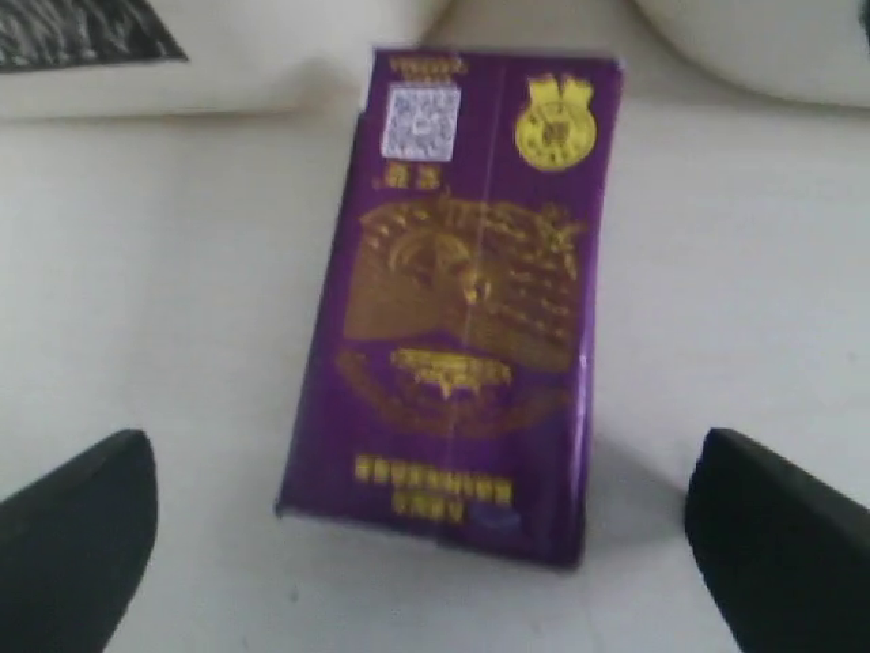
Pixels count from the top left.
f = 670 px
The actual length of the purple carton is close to 83 millimetres.
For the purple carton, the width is 46 millimetres.
